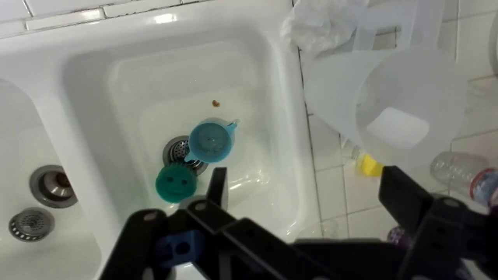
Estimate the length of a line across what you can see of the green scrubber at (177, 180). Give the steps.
True size ≈ 10.0 cm
Opposite edges: (157, 192), (193, 172)
Apparent size = √((193 − 157)² + (192 − 172)²) = 41 px
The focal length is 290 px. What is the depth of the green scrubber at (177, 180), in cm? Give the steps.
Distance = focal length × true size / apparent size = 290 × 10.0 / 41 = 70.7 cm
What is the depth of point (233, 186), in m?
0.70
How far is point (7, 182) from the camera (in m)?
0.66
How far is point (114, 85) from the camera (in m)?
0.61
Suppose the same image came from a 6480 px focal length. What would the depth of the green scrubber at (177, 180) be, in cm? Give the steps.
Distance = focal length × true size / apparent size = 6480 × 10.0 / 41 = 1580.5 cm
